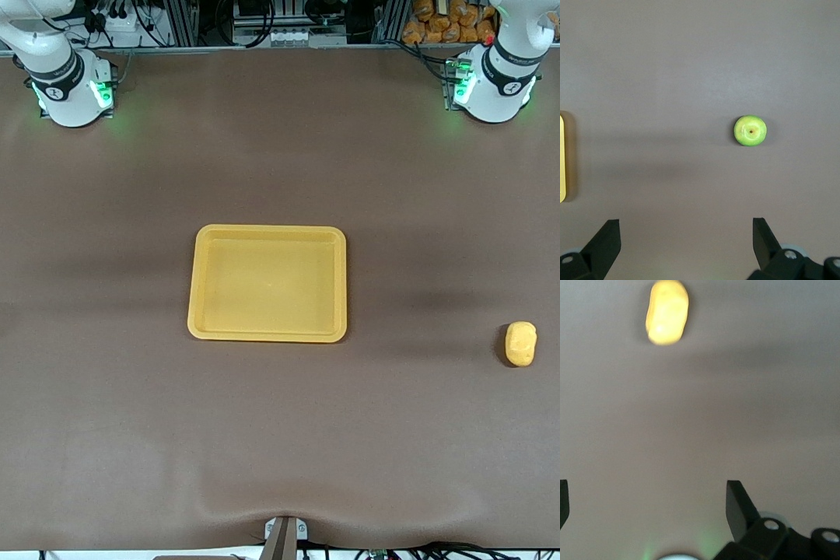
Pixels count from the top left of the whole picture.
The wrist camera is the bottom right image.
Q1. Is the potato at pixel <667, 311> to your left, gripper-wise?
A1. nope

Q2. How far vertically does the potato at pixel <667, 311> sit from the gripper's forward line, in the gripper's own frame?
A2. up by 15.9 cm

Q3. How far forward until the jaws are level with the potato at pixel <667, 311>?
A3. approximately 21.3 cm

